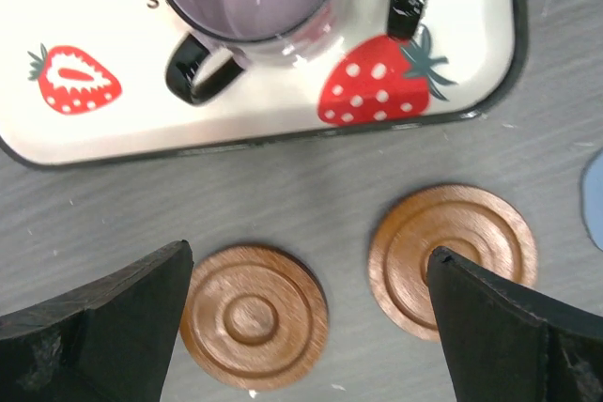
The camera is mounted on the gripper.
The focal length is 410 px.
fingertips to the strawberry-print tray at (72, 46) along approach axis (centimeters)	18
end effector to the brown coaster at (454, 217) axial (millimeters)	81
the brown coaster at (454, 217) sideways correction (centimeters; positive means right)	9
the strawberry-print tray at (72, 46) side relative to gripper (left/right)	left
